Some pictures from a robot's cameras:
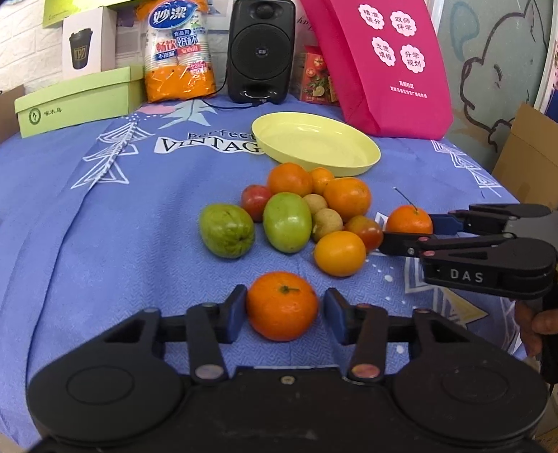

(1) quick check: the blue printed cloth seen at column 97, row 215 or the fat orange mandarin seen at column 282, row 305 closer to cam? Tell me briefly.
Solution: Closer: the fat orange mandarin
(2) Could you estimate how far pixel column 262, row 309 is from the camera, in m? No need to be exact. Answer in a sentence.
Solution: I'd estimate 0.13 meters.
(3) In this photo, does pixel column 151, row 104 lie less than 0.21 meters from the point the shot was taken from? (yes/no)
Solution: no
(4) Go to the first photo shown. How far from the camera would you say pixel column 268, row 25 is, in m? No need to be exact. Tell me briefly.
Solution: Approximately 0.40 meters.
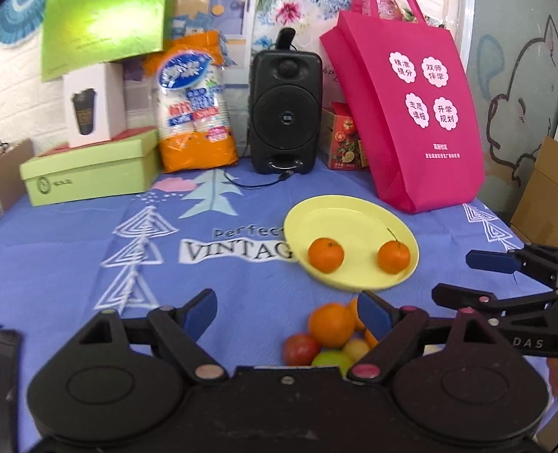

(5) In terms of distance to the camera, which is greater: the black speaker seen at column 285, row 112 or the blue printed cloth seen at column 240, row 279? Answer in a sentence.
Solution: It's the black speaker.
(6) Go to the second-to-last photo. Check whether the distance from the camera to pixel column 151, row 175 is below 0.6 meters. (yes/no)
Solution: yes
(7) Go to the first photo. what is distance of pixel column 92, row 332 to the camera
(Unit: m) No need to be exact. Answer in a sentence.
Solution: Pixel column 92, row 332 sits about 0.13 meters away.
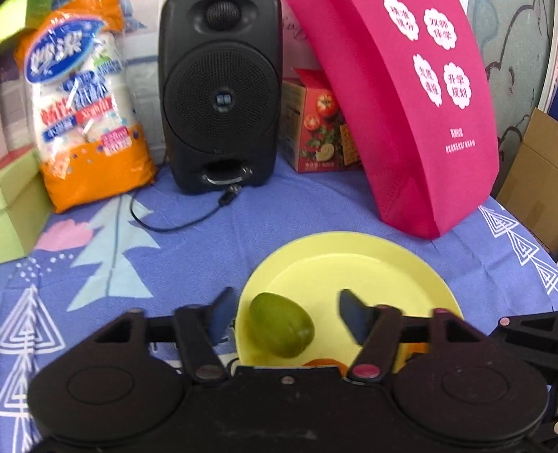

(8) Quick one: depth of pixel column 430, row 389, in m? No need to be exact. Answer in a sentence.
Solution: The depth is 0.05 meters.
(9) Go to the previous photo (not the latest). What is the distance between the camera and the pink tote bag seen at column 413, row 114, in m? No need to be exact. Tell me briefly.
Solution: Depth: 0.41 meters.
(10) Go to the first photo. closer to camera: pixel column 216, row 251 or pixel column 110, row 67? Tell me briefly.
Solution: Going with pixel column 216, row 251.
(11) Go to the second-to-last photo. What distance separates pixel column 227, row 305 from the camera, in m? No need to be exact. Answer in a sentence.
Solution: I'd say 0.26 meters.
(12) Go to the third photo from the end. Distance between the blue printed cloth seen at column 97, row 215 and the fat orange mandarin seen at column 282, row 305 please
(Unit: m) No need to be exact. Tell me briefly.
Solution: Around 0.19 meters, point to point.
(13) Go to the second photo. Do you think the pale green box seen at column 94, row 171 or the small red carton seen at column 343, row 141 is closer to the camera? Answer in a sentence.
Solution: The closer one is the pale green box.
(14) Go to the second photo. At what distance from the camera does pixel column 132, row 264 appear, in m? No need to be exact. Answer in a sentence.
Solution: Pixel column 132, row 264 sits about 0.28 meters away.
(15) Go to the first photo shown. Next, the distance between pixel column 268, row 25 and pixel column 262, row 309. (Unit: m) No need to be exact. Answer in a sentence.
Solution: That's roughly 0.50 meters.
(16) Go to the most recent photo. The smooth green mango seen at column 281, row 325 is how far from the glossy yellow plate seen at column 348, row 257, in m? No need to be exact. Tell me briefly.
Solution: approx 0.11 meters
